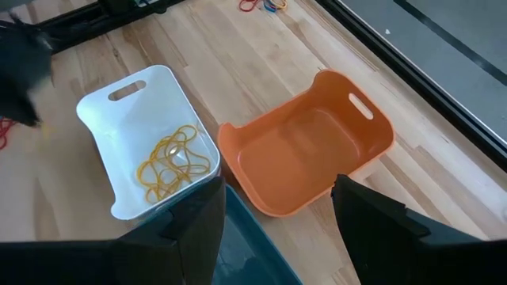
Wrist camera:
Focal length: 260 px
Should someone push the black frame rail located at (483, 138) rightward, as the camera sees it, to bring it within the gripper's reach? no
If someone said the camera shows the black frame rail located at (483, 138) on the gripper's left, would you agree or disagree? disagree
In which direction, right or left, would the white basket located at (129, 122) travel across the frame if it were brought toward the middle? right
